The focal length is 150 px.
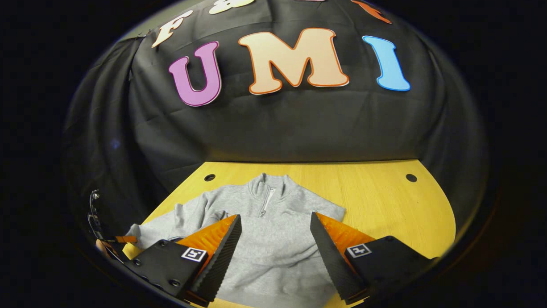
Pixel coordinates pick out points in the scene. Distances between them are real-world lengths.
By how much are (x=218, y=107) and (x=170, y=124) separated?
0.280 meters

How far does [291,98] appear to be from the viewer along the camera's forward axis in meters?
0.486

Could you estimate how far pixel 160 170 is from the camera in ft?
2.165

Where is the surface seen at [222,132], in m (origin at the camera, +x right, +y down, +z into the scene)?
(-0.230, -0.112, 0.610)

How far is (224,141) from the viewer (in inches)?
24.99

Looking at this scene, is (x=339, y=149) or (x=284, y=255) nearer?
(x=284, y=255)

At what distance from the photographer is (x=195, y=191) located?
51.8 cm

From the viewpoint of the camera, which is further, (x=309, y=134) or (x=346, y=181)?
(x=309, y=134)

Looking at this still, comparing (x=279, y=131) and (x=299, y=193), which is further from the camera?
(x=279, y=131)

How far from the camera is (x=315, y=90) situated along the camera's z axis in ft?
1.482

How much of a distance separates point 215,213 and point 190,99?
1.758ft

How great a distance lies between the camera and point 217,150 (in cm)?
67.3

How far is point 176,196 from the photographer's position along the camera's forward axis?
0.491m

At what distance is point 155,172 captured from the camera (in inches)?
25.83

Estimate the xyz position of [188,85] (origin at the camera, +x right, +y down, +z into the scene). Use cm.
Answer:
(-36.8, -34.4, 47.3)

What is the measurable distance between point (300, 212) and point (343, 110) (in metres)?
0.420

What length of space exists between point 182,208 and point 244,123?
454mm
